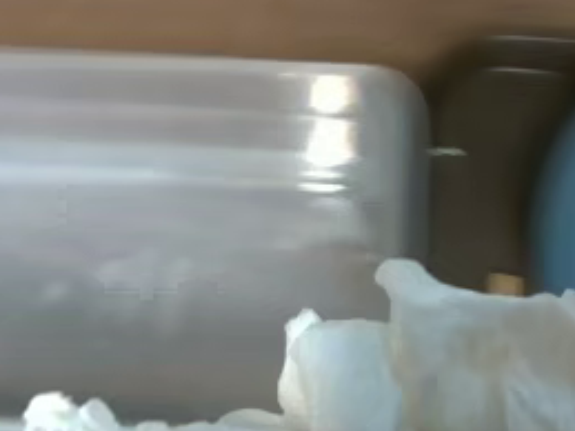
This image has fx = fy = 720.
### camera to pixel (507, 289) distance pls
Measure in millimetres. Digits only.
318

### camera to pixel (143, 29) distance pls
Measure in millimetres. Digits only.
396

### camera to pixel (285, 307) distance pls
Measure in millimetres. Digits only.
331

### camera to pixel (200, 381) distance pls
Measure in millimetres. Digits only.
326

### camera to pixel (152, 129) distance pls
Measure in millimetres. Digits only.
329

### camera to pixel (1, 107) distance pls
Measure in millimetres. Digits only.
322

